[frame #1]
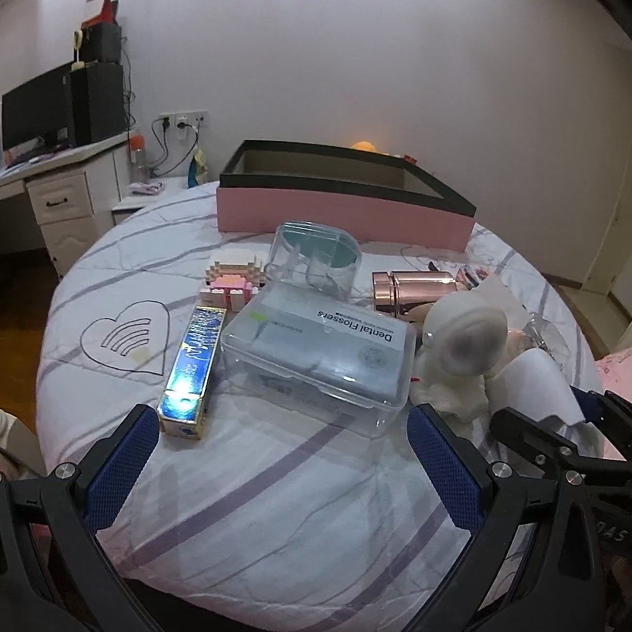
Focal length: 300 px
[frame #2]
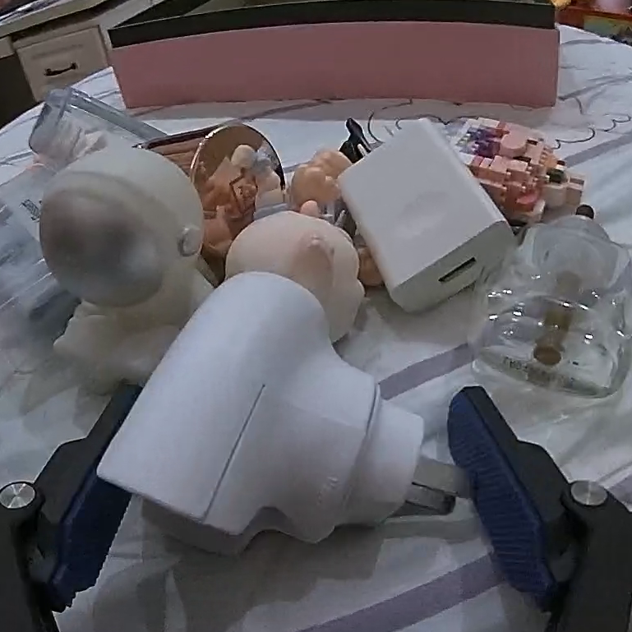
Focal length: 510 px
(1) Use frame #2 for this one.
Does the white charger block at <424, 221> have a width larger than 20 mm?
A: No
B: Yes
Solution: B: Yes
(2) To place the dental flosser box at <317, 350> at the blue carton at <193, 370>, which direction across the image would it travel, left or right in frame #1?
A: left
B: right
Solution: A: left
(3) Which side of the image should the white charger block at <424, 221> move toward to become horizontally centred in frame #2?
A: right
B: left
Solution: B: left
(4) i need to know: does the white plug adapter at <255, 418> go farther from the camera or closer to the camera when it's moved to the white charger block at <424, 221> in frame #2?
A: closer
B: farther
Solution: B: farther
